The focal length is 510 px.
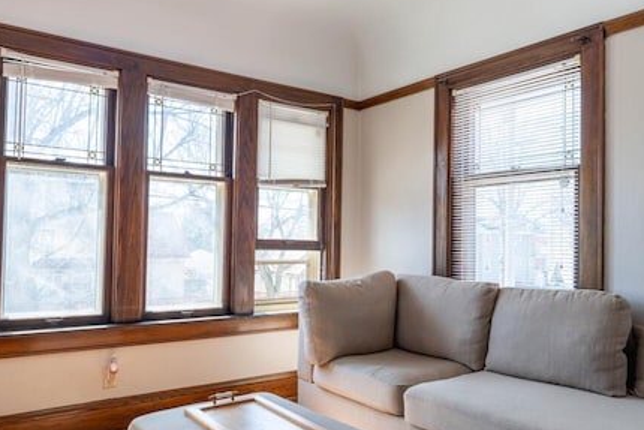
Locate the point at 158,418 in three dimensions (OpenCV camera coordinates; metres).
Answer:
(-0.65, 0.80, 1.96)

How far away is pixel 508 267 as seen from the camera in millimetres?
3233

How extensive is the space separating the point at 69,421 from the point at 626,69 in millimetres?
3640

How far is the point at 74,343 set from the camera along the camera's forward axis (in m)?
2.92

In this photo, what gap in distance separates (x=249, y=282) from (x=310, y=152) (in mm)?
1165

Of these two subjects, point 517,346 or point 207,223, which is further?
point 207,223

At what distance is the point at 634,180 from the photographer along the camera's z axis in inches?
105

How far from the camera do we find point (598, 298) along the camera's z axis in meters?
2.50

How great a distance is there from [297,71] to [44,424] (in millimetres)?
2948

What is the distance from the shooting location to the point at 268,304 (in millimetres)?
3858

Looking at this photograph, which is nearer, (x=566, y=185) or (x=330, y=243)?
(x=566, y=185)

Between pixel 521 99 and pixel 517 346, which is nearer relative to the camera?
pixel 517 346

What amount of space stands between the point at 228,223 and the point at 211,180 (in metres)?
0.33

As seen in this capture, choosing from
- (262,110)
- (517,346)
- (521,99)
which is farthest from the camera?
(262,110)

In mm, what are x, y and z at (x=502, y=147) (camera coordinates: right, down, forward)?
(1158, -433, 3335)

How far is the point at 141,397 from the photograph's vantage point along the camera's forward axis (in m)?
3.16

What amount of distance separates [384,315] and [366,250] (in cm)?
102

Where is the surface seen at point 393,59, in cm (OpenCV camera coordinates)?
(56, -123, 406)

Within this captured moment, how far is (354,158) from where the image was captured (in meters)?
4.33

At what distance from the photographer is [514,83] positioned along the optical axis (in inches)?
129

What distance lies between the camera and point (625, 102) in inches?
107

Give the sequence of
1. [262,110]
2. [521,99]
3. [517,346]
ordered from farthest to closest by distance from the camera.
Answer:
1. [262,110]
2. [521,99]
3. [517,346]

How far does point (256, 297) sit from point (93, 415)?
134cm
